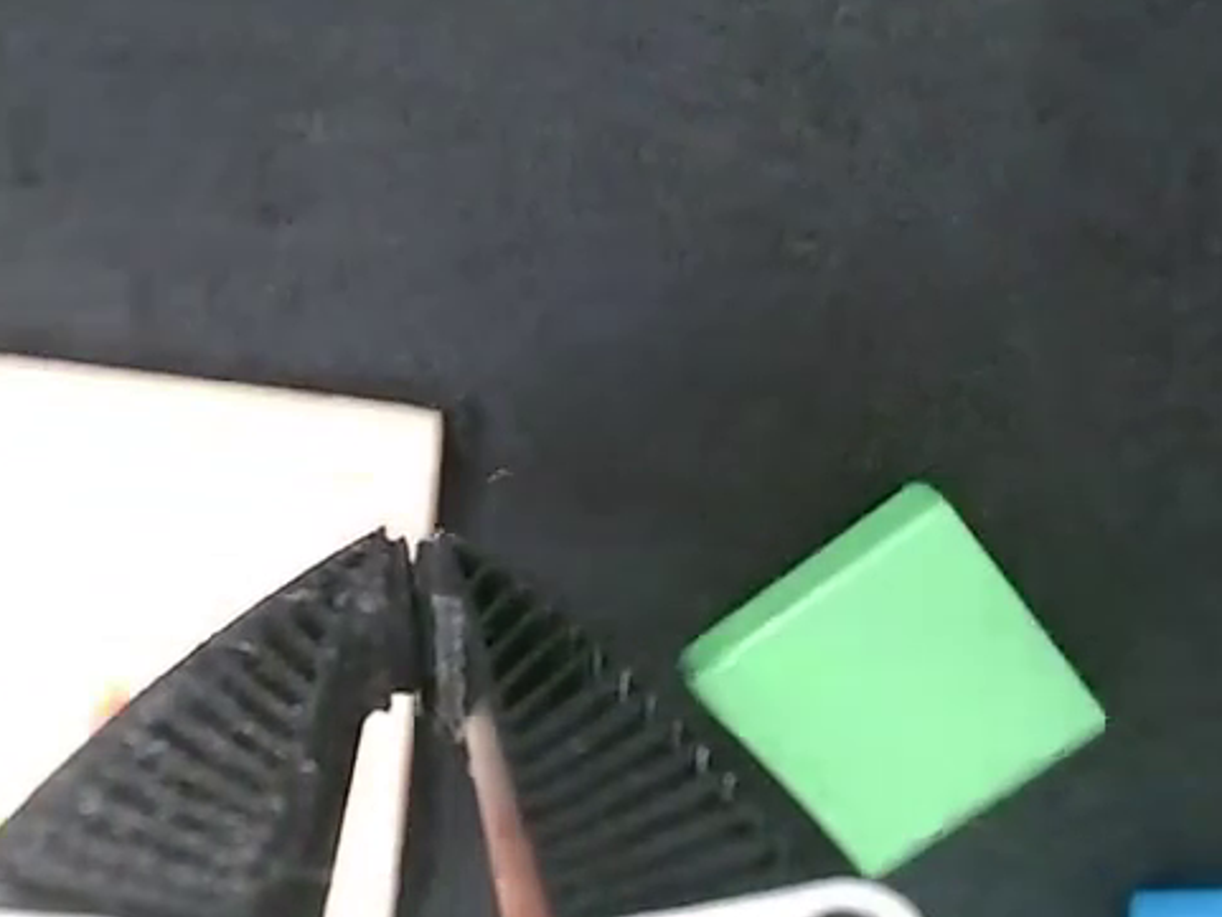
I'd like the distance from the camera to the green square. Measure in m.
0.133
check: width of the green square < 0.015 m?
no
